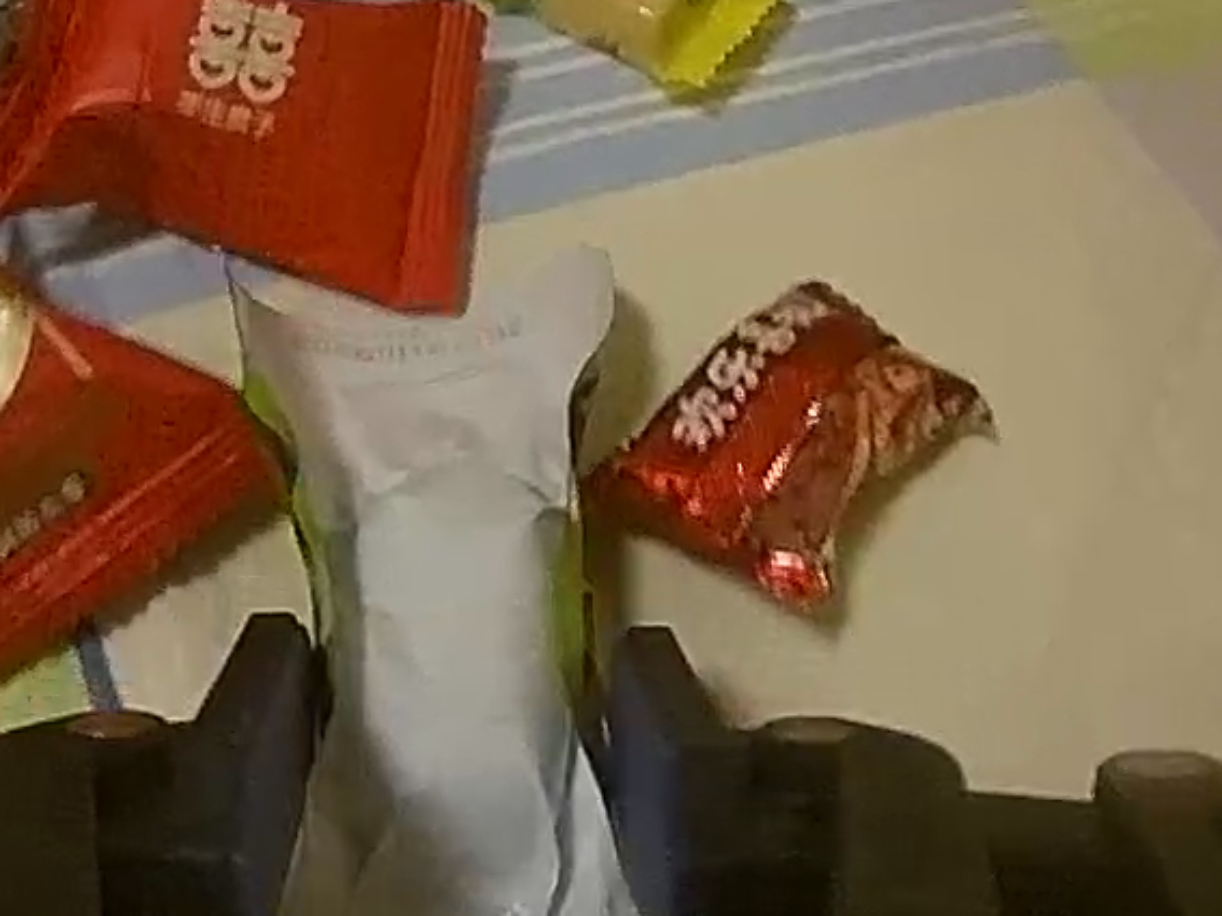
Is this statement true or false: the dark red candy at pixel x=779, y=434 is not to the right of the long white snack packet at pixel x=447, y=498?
False

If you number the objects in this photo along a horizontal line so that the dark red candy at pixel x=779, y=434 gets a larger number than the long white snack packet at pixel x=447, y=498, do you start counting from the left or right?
Left

